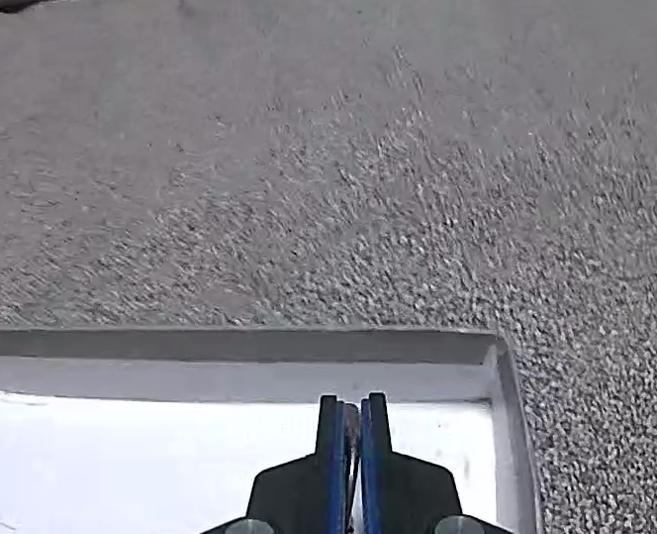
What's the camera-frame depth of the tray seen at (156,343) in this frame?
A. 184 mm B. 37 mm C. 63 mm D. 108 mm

A

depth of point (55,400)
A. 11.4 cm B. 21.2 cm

B

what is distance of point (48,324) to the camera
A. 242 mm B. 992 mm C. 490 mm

A

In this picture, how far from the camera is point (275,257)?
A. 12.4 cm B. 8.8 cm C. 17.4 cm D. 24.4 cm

D

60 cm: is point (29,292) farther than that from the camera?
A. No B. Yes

A

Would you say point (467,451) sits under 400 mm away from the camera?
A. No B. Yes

B

